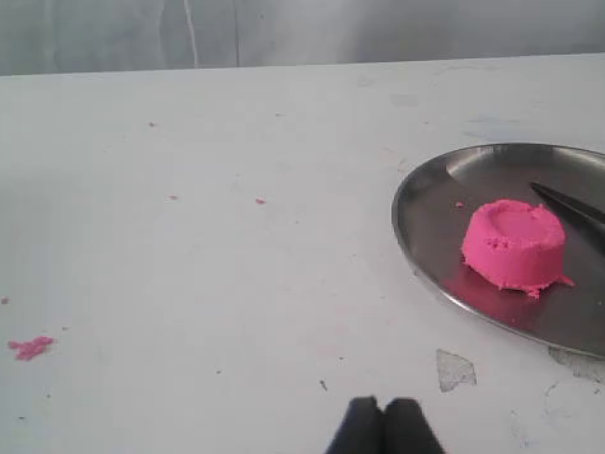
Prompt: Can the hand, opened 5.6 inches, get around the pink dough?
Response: Yep.

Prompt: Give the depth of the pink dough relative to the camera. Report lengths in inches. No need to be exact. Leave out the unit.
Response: 15

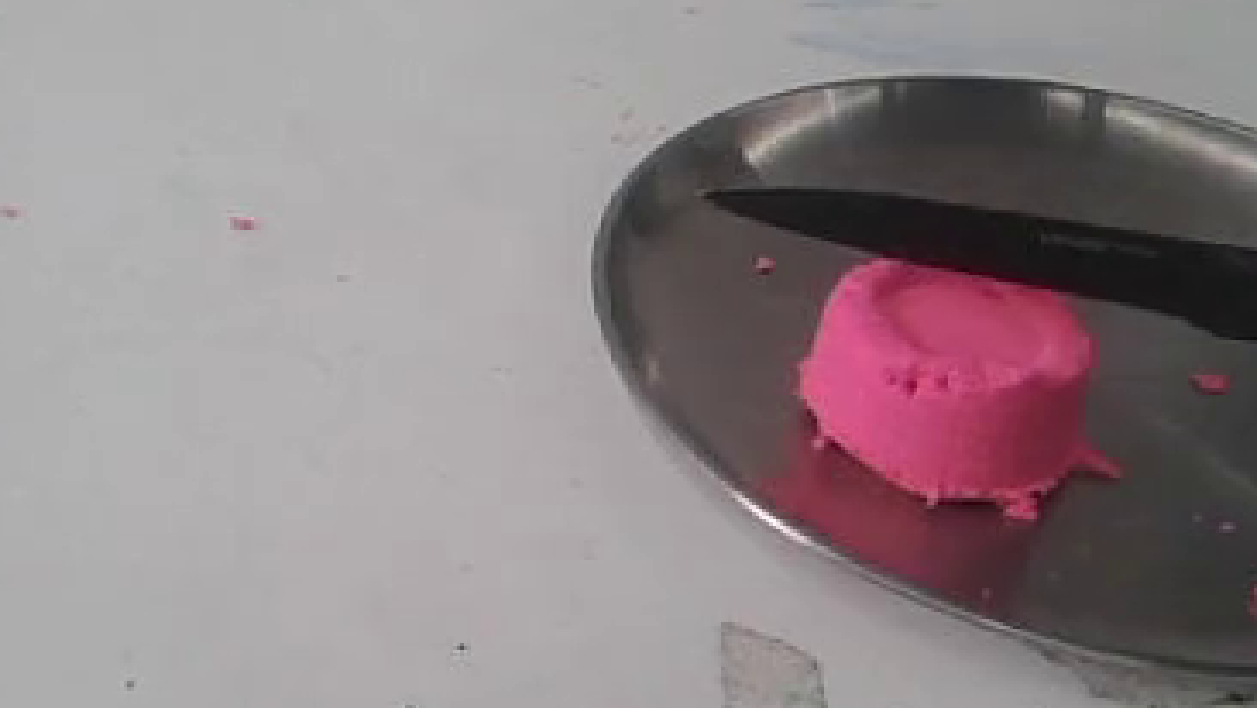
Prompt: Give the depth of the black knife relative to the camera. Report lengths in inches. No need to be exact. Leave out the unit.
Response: 15

